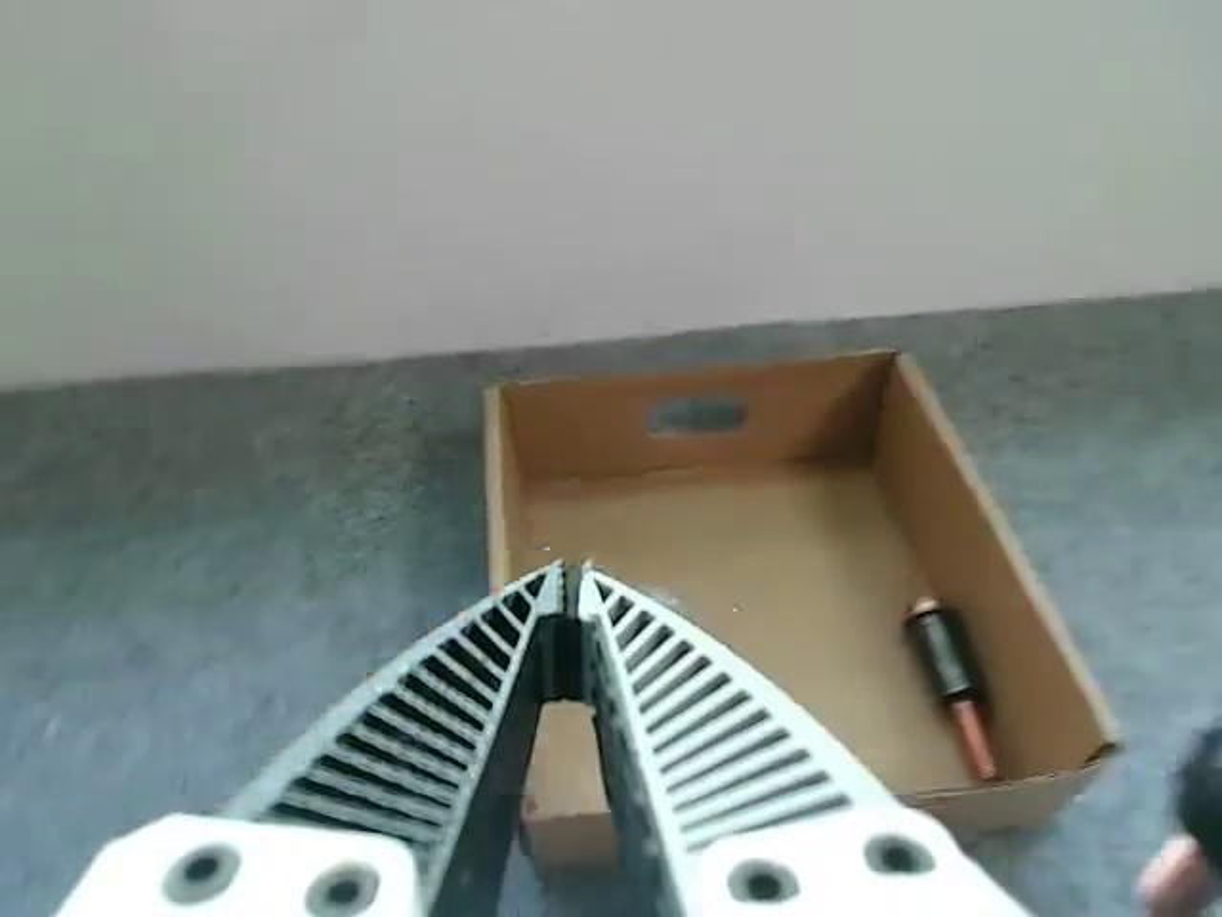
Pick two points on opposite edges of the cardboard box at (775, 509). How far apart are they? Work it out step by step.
Real size ≈ 22.6 cm
Opposite edges: (537, 382), (1091, 678)
Apparent size = √((1091 - 537)² + (678 - 382)²) = 628 px
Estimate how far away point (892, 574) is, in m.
0.368
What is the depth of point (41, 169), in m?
0.364
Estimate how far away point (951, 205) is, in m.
0.445
